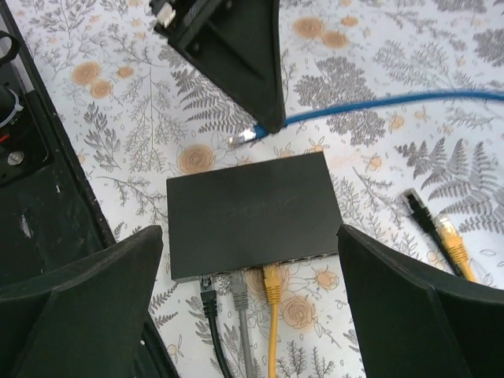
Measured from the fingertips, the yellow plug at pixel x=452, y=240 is 21.1 centimeters away.
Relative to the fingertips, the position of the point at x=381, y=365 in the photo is lower.
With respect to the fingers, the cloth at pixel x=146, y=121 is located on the left.
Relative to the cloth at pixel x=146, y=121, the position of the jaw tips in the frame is lower.
